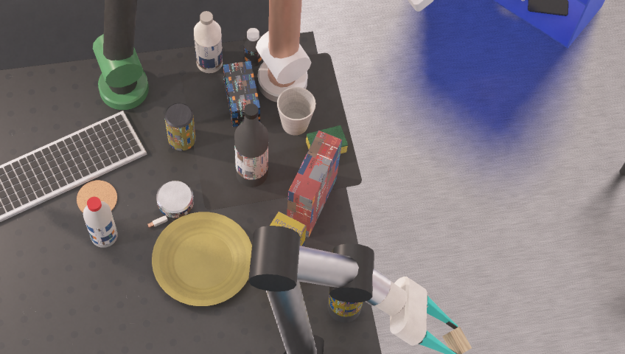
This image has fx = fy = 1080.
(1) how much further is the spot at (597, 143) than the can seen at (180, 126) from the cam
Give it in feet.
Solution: Approx. 3.8 ft
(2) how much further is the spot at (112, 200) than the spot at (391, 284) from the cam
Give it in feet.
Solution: Approx. 1.7 ft
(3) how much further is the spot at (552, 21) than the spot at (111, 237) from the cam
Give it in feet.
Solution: Approx. 4.6 ft
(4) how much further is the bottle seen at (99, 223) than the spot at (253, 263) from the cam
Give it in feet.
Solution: Approx. 1.9 ft
